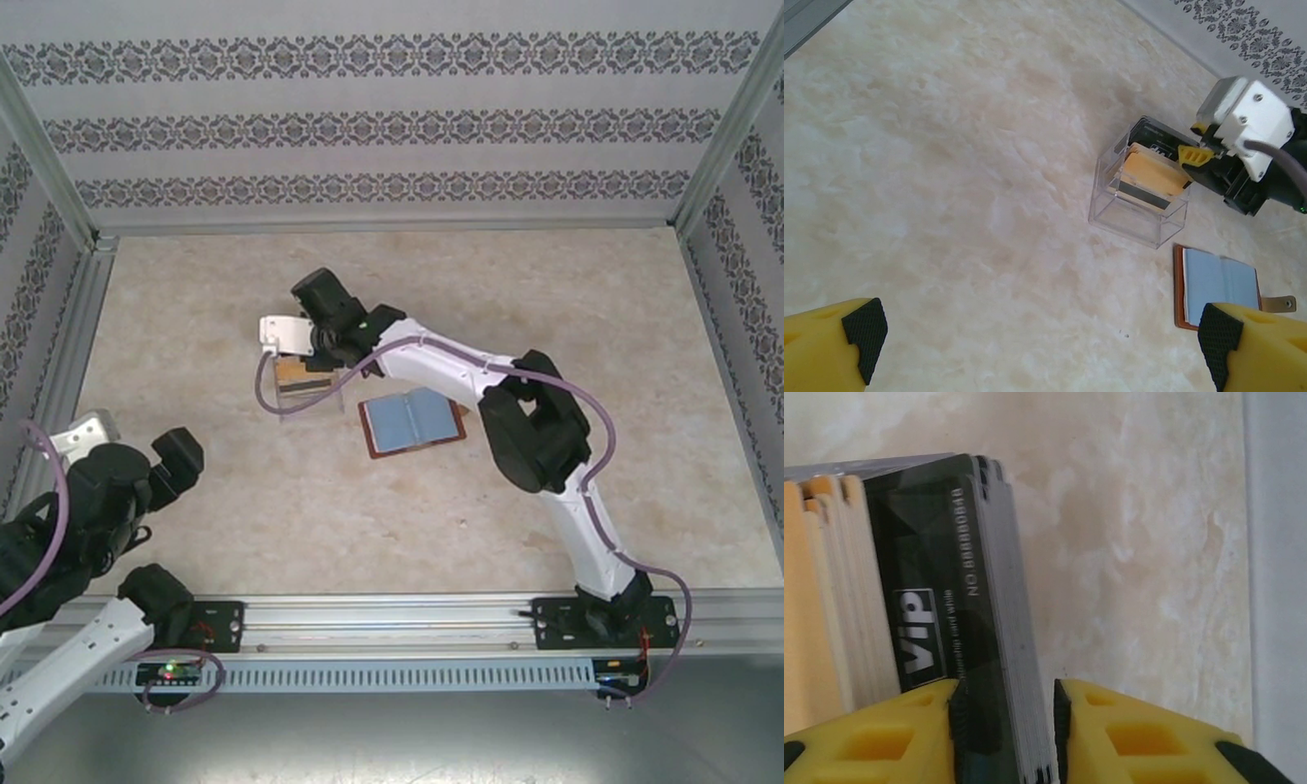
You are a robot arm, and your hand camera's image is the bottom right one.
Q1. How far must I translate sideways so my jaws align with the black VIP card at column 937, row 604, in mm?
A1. 20 mm to the left

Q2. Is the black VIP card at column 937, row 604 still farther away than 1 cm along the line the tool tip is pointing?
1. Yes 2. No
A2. 1

